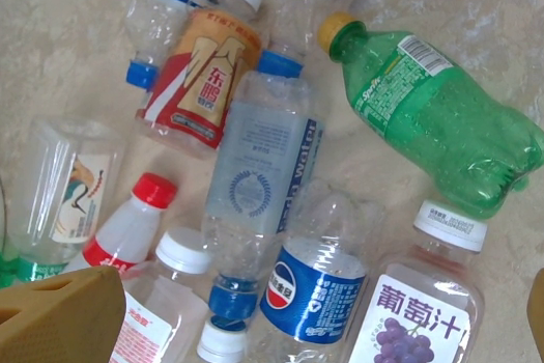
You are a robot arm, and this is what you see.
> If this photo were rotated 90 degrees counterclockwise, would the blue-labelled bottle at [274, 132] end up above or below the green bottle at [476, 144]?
below
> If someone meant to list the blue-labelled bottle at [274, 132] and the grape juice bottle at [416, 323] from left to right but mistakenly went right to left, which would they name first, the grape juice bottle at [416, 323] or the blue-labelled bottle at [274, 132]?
the grape juice bottle
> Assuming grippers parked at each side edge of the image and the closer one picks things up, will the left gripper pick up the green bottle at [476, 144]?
no
